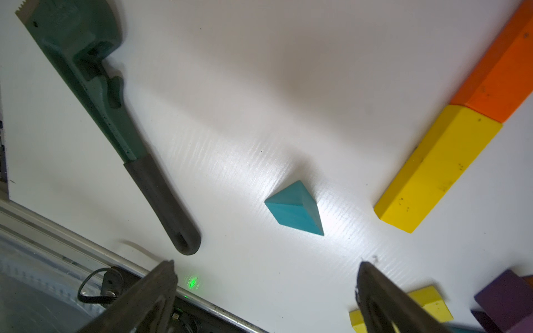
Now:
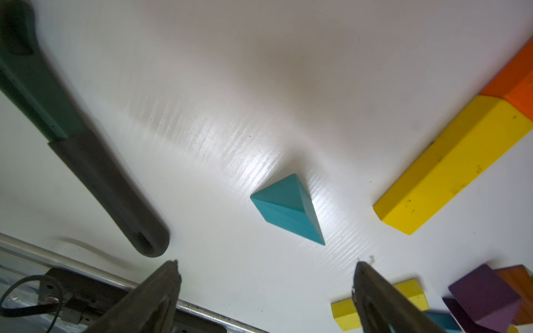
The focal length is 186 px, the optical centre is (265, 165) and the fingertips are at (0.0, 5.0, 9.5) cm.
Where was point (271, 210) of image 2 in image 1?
[281, 210]
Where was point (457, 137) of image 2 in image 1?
[433, 140]
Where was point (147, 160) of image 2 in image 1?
[186, 175]
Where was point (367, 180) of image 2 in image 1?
[364, 183]
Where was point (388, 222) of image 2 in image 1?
[386, 220]
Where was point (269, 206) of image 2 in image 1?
[279, 207]
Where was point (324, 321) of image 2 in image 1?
[343, 328]
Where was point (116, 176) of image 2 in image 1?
[164, 187]
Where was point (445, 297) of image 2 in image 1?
[473, 309]
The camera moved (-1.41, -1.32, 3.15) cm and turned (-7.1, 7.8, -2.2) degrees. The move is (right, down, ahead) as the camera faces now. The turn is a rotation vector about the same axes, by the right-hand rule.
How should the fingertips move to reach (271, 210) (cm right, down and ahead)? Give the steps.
Match in image 1: (281, 210)
Lens distortion: small
With the camera's turn undone = (281, 210) rotated by (7.1, -7.8, 2.2) degrees = (254, 186)
Shift in y = 186 - 210 = -24 px
Pixels from centre = 186 - 165 = 21 px
Depth = (focal length × move down - pixels from centre × move ahead) / shift = (186 × (-1.32) - 21 × 3.15) / (-24) = (-245.52 - 66.15) / (-24) = -311.67 / (-24) = 13.0 cm
Right of the camera ≈ 0.4 cm
Down from the camera ≈ 2.9 cm
From the fingertips = (right, down, depth) - fingertips = (0.4, 2.9, 13.0) - (0.0, 5.0, 9.5) = (0.4, -2.1, 3.5) cm
Would closing now pinch that exact spot? no
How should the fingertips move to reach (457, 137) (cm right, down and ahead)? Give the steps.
Match in image 1: (433, 140)
Lens distortion: small
With the camera's turn undone = (433, 140) rotated by (7.1, -7.8, 2.2) degrees = (396, 125)
Shift in x = 396 - 457 = -61 px
Pixels from centre = 396 - 265 = 131 px
Depth = (focal length × move right - pixels from centre × move ahead) / shift = (186 × (-1.41) - 131 × 3.15) / (-61) = (-262.26 - 412.65) / (-61) = -674.91 / (-61) = 11.1 cm
Right of the camera = (x - centre x) × depth / focal length = (457 - 265) × 11.1 / 186 = 11.5 cm
Down from the camera = (y - centre y) × depth / focal length = (137 - 165) × 11.1 / 186 = -1.7 cm
From the fingertips = (right, down, depth) - fingertips = (11.5, -1.7, 11.1) - (0.0, 5.0, 9.5) = (11.5, -6.7, 1.6) cm
Would closing now pinch that exact spot? no
